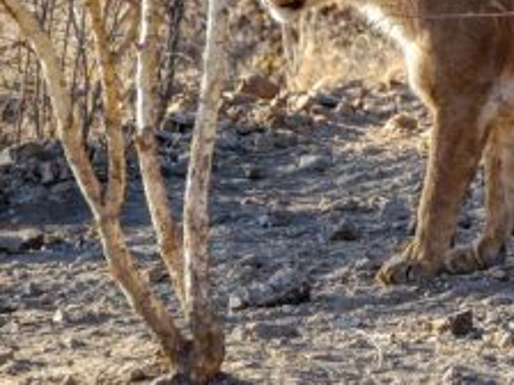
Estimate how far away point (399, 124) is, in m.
18.358
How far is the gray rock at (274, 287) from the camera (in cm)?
1324.5
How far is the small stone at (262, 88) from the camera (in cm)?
2016.3
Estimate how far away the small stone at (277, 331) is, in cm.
1232.0
